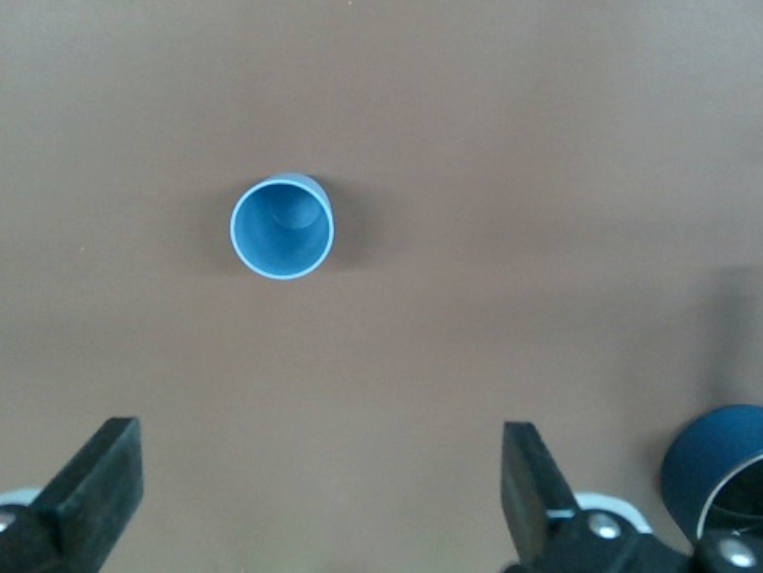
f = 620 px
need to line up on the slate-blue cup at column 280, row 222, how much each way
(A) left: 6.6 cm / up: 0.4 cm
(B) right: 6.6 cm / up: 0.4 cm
(A) left: 6.6 cm / up: 0.4 cm
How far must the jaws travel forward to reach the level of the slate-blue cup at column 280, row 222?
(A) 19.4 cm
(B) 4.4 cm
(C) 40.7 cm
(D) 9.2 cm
(C) 40.7 cm
